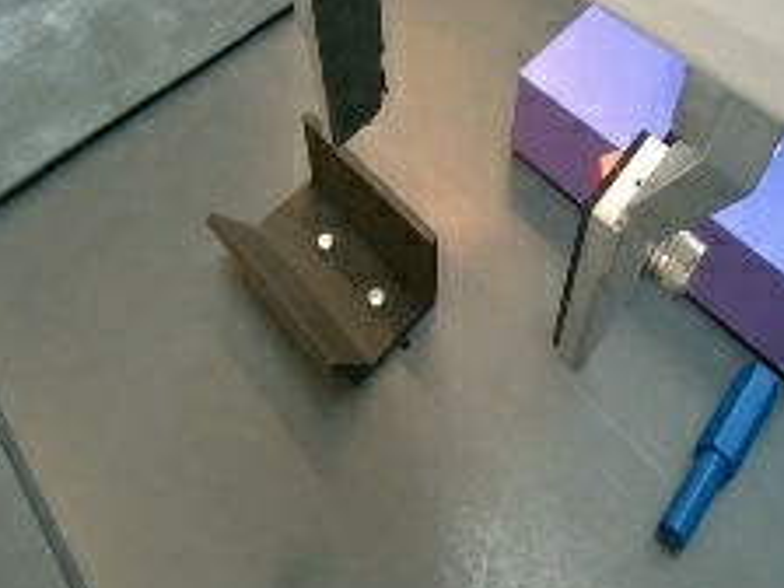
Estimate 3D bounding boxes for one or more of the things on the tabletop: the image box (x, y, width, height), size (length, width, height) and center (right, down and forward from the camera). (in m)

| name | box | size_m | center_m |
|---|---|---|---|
| blue plastic peg | [658, 364, 119, 186] | [0.101, 0.022, 0.021] | [0.178, 0.072, 0.287] |
| black metal bracket | [206, 116, 232, 266] | [0.119, 0.088, 0.047] | [-0.043, -0.012, 0.348] |

